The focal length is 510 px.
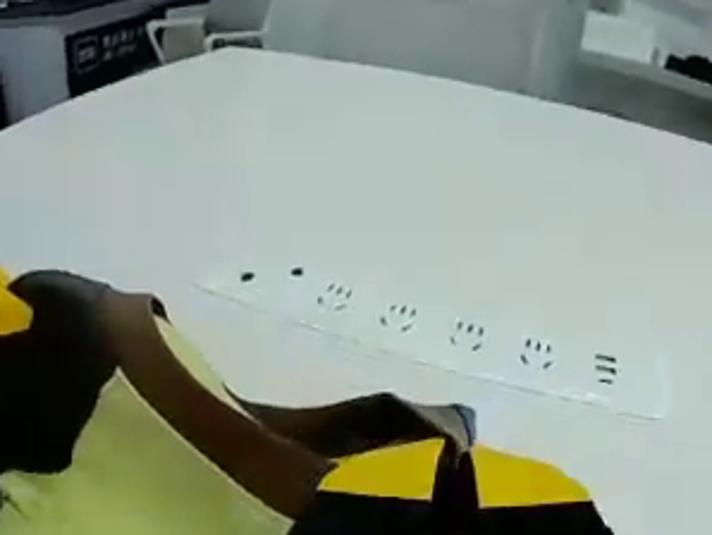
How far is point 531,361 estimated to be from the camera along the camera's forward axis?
0.270 m

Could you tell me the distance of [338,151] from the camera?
49.9 centimetres

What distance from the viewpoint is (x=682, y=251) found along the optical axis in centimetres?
37.2

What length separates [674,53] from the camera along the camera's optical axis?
153.9cm

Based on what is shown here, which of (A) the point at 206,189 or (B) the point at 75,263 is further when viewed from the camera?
(A) the point at 206,189

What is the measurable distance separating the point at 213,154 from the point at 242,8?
1.701m

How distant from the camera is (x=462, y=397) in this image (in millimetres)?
249

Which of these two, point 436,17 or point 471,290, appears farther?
point 436,17

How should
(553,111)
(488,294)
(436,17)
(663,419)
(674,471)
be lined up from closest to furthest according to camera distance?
(674,471), (663,419), (488,294), (553,111), (436,17)

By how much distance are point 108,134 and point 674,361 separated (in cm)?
58.0

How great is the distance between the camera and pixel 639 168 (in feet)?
1.735

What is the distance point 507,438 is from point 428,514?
6.41 inches

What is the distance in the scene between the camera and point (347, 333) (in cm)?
28.6

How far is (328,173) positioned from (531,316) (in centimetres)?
23.7

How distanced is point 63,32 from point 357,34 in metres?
1.428

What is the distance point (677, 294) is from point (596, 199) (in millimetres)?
152

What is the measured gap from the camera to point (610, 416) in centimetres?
23.4

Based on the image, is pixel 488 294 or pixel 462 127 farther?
pixel 462 127

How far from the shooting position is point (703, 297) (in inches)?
12.61

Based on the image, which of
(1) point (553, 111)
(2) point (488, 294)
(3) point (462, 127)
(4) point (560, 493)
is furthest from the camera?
(1) point (553, 111)

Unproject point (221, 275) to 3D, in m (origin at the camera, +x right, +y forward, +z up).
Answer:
(-0.088, 0.322, -0.007)

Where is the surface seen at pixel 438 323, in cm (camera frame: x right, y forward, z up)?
(4.8, 29.6, -3.4)

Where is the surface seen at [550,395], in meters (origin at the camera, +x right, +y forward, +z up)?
(0.101, 0.249, -0.070)
